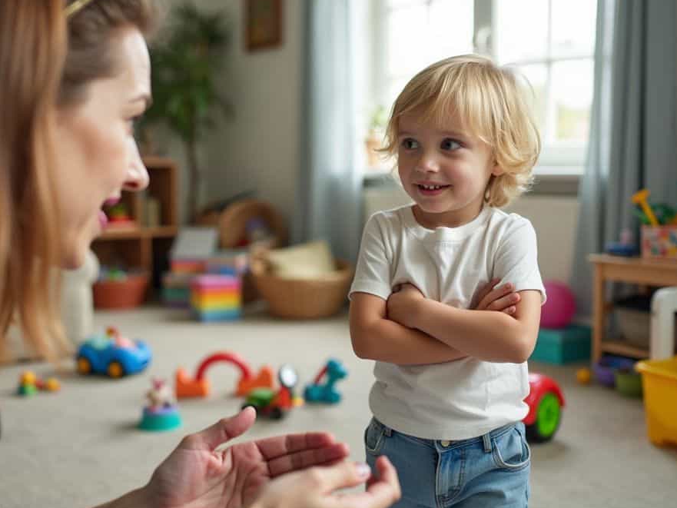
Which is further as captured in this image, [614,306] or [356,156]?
[356,156]

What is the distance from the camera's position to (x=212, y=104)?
5705 mm

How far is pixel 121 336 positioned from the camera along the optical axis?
400 centimetres

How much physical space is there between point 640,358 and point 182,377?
1660 mm

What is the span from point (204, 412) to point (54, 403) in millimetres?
544

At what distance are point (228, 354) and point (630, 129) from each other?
68.4 inches

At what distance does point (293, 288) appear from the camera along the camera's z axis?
14.3 feet

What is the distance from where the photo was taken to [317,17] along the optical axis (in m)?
4.89

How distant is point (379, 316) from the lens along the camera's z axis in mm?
1282

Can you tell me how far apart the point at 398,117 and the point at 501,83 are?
163mm

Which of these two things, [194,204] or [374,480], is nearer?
[374,480]

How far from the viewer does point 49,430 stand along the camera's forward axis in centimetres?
255

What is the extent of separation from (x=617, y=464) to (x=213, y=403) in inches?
50.9

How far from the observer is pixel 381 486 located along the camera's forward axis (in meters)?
0.86

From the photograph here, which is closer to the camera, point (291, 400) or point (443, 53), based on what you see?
point (291, 400)

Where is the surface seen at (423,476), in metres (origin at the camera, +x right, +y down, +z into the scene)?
(0.12, 0.32, 1.25)

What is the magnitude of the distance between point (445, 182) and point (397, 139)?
13cm

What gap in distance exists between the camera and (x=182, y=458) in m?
0.97

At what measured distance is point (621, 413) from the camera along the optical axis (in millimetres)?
2764

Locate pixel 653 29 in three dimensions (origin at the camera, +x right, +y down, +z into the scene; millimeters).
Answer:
(1171, -837, 3234)

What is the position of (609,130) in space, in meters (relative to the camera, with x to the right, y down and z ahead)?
(1.07, -0.49, 3.42)

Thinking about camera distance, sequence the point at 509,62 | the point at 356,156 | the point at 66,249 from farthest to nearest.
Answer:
the point at 356,156
the point at 509,62
the point at 66,249

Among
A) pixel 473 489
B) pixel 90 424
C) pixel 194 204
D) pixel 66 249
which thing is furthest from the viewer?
pixel 194 204
